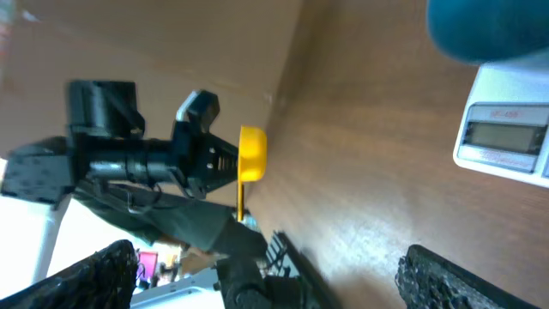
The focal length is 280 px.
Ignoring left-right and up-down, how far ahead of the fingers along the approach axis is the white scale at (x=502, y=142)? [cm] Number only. 15.5
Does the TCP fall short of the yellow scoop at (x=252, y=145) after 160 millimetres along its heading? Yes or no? yes
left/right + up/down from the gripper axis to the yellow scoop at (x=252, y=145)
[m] left by 0.023 and down by 0.047
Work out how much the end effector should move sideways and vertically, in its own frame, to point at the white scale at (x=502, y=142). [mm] right by 202 and down by 21
